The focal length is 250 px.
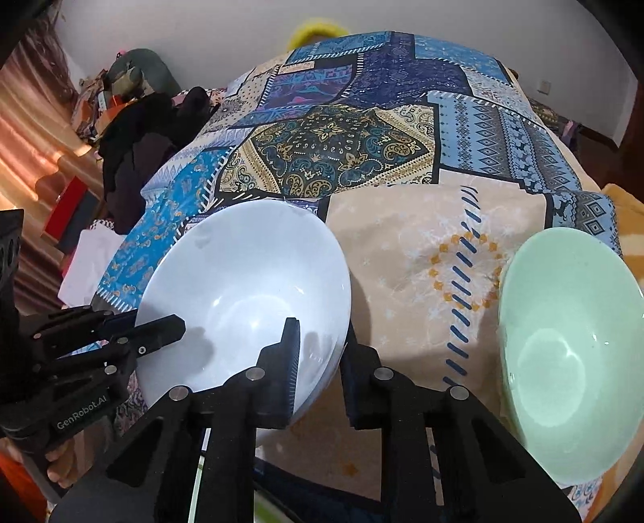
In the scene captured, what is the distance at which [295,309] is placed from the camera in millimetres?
153

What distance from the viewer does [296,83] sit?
16.21 inches

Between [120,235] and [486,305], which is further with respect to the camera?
[120,235]

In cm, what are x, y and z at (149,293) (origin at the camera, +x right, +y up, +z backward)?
(-11.7, -1.8, -14.8)

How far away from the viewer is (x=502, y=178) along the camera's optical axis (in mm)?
185

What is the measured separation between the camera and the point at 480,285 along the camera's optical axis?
130mm

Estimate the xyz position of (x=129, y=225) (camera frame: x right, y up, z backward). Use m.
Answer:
(-0.418, 0.093, -0.441)

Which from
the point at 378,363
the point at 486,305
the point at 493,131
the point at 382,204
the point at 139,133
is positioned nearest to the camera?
the point at 378,363

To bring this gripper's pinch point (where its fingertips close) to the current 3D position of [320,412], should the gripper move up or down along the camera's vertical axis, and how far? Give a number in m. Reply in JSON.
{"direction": "down", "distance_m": 0.039}

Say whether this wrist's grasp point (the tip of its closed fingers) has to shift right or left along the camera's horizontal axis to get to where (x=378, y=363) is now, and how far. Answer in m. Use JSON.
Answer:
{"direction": "right", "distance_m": 0.022}

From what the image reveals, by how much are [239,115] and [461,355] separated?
54.4 centimetres

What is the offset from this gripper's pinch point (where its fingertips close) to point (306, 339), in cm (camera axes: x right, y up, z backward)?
(-0.6, -0.4, -0.8)

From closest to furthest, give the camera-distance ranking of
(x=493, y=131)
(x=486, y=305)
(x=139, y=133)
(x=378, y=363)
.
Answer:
(x=378, y=363), (x=486, y=305), (x=493, y=131), (x=139, y=133)

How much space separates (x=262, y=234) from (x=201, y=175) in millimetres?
202

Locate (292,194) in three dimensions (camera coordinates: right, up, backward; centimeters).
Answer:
(-2.2, 7.0, -23.2)

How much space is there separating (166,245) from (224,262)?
13.9 cm

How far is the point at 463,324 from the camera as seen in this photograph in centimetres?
12.3

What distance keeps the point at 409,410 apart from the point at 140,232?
0.367 metres

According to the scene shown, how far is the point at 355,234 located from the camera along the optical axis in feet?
0.534

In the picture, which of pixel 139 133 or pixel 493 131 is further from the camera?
pixel 139 133

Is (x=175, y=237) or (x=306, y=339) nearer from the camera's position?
(x=306, y=339)

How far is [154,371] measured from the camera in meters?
0.127

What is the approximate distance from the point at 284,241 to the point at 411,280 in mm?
82

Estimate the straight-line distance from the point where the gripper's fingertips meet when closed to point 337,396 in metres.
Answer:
0.035

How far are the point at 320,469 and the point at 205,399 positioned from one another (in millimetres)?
76

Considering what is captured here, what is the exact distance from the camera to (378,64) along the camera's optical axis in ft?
1.067

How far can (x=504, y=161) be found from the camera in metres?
0.189
